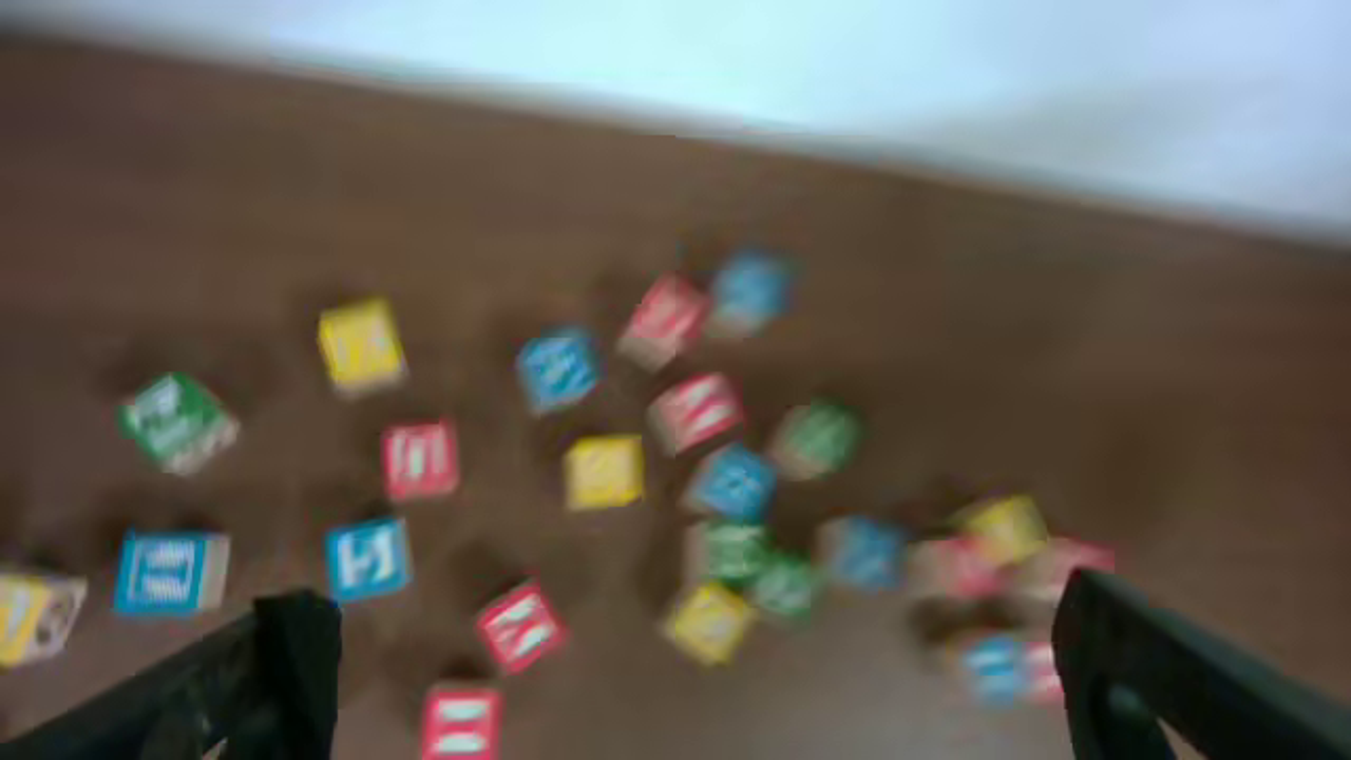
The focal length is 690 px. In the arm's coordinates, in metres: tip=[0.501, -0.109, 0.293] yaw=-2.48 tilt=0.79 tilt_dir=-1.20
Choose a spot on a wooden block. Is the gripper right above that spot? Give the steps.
Wooden block: pixel (359, 336)
Where the gripper would land: (524, 597)
Gap right in the picture: about -0.088 m
Gap up in the picture: about 0.119 m
Picture right, in the arm's axes = (cos(yaw), sin(yaw)) = (cos(-2.48), sin(-2.48)) = (-0.789, -0.614)
Picture up, in the arm's axes = (-sin(yaw), cos(yaw)) = (0.614, -0.789)
Move = gap right * picture right + gap up * picture up = -0.088 * (-0.789, -0.614) + 0.119 * (0.614, -0.789) = (0.142, -0.040) m
New position = tip + move = (0.501, -0.109) + (0.142, -0.040) = (0.643, -0.149) m
Distance to move = sqrt(0.142^2 + (-0.040)^2) = 0.148 m
Lined up (within 0.02 m)? 0.148 >= 0.02, so no
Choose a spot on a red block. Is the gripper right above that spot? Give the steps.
Red block: pixel (419, 446)
Where the gripper would land: (524, 597)
Gap right in the picture: about -0.055 m
Gap up in the picture: about 0.068 m
Picture right, in the arm's axes = (cos(yaw), sin(yaw)) = (cos(-2.48), sin(-2.48)) = (-0.789, -0.614)
Picture up, in the arm's axes = (-sin(yaw), cos(yaw)) = (0.614, -0.789)
Move = gap right * picture right + gap up * picture up = -0.055 * (-0.789, -0.614) + 0.068 * (0.614, -0.789) = (0.085, -0.020) m
New position = tip + move = (0.501, -0.109) + (0.085, -0.020) = (0.586, -0.129) m
Distance to move = sqrt(0.085^2 + (-0.020)^2) = 0.087 m
Lined up (within 0.02 m)? 0.087 >= 0.02, so no
